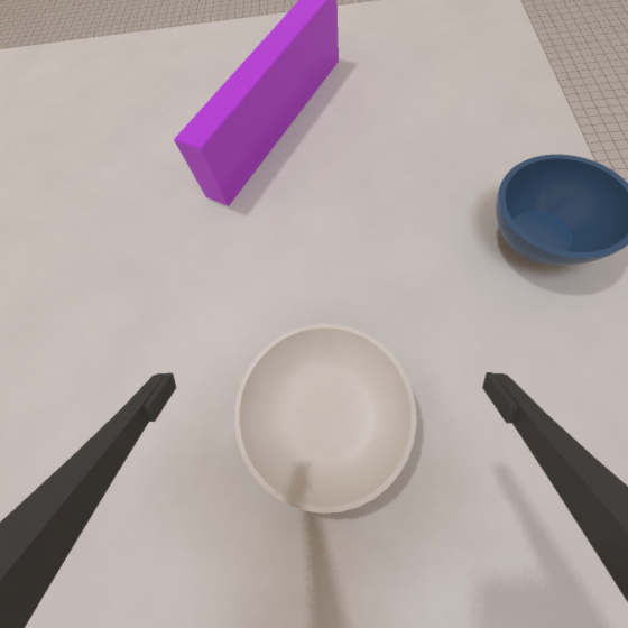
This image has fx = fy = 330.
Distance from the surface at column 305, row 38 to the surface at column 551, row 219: 25.8 cm
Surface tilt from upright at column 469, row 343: 90 deg
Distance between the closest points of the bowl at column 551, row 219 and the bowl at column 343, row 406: 11.3 cm
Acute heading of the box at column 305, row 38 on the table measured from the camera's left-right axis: 61 deg
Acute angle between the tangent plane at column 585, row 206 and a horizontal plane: 57 deg
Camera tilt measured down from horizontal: 67 deg
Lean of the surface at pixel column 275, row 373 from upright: 51 deg
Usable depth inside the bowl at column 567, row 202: 3.4 cm
